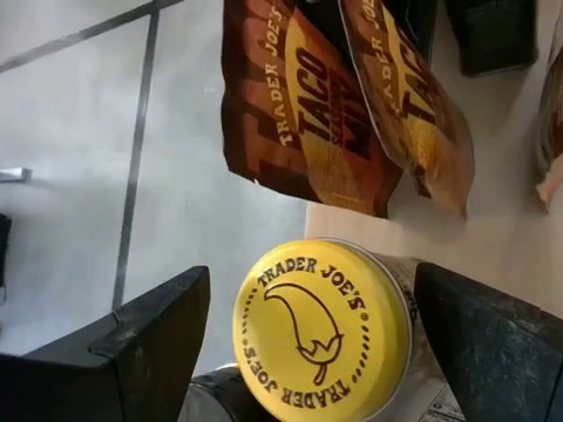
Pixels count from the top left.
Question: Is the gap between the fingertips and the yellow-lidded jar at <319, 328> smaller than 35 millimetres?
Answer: yes

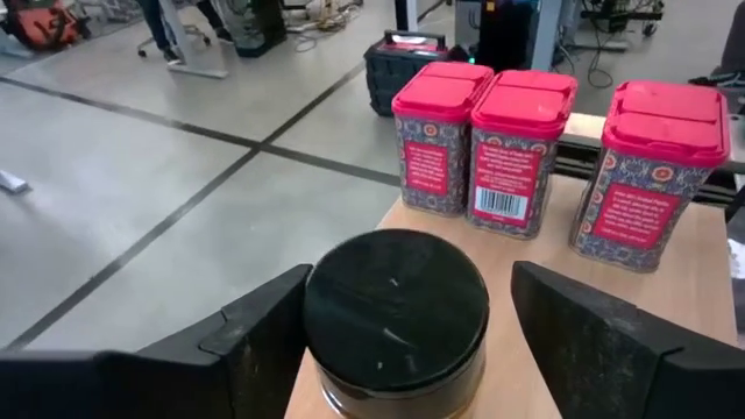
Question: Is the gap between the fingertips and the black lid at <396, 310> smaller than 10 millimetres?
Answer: no

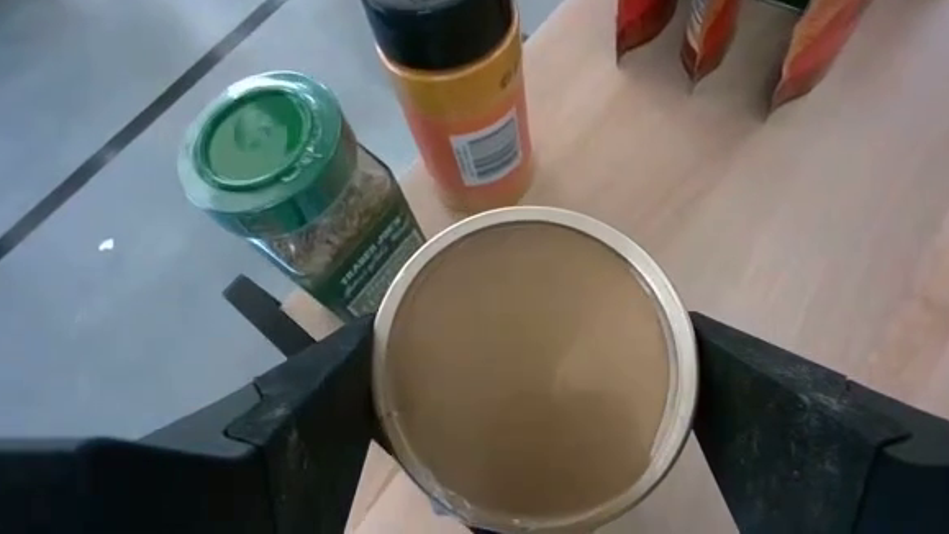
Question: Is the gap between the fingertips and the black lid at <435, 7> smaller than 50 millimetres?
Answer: no

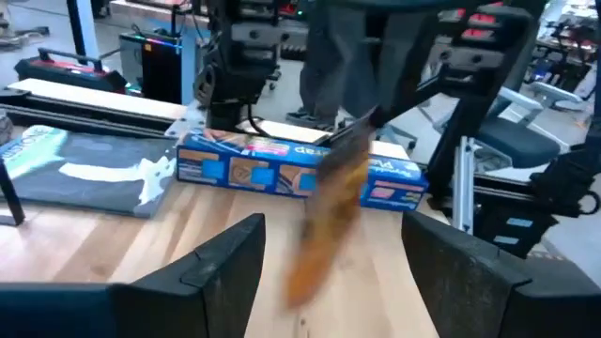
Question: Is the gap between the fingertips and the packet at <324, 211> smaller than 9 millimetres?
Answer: no

